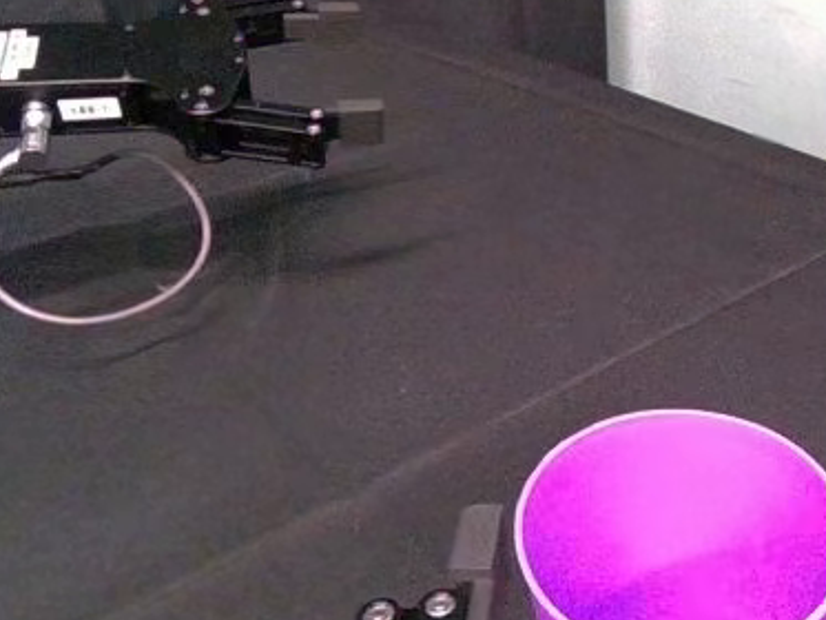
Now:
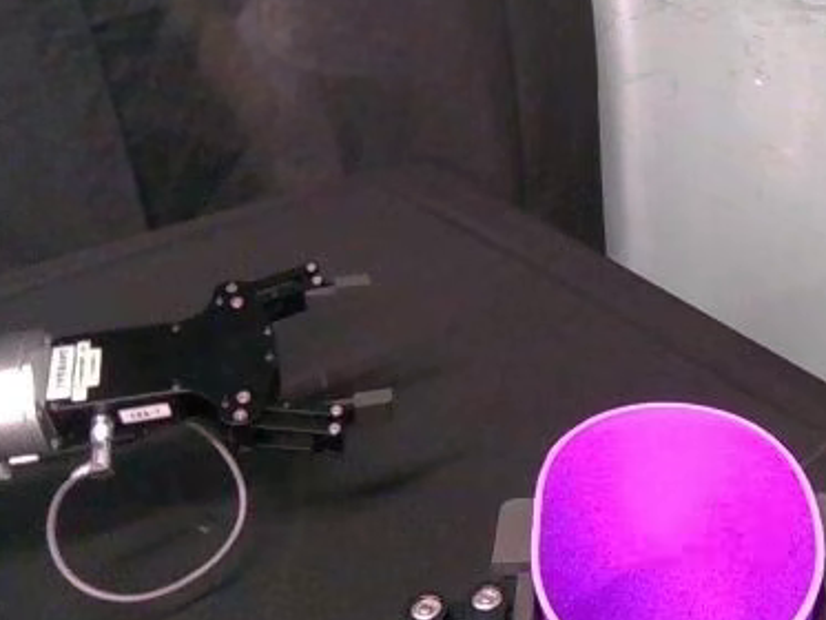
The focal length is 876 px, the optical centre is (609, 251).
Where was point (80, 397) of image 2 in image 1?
[10, 76]
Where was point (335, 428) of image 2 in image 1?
[315, 129]
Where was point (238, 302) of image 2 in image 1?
[204, 11]
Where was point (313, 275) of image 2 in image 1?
[293, 0]
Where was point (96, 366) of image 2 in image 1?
[31, 52]
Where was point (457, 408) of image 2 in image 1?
[455, 197]
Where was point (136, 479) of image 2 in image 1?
[87, 252]
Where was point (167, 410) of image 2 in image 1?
[116, 109]
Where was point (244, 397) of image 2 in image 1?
[208, 91]
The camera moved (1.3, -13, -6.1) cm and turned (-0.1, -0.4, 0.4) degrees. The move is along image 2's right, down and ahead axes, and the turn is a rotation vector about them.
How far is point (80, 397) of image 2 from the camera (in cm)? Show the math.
In image 1: (10, 76)
Lens distortion: small
Corrected for the turn = (10, 76) rotated by (0.1, 0.4, -0.4) degrees = (18, 79)
Disparity in y = 79 − 397 = -318 px
Pixels from centre = 79 − 251 = -172 px
Depth = (focal length × move down − pixels from centre × move ahead) / disparity = (876 × (-13) − (-172) × (-6.1)) / (-318) = (-11388 − 1049.2) / (-318) = -12437.2 / (-318) = 39.1 cm
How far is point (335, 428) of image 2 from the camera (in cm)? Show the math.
In image 1: (315, 129)
Lens distortion: small
Corrected for the turn = (315, 129) rotated by (0.1, 0.4, -0.4) degrees = (321, 130)
Disparity in y = 130 − 428 = -298 px
Pixels from centre = 130 − 251 = -121 px
Depth = (focal length × move down − pixels from centre × move ahead) / disparity = (876 × (-13) − (-121) × (-6.1)) / (-298) = (-11388 − 738.1) / (-298) = -12126.1 / (-298) = 40.7 cm
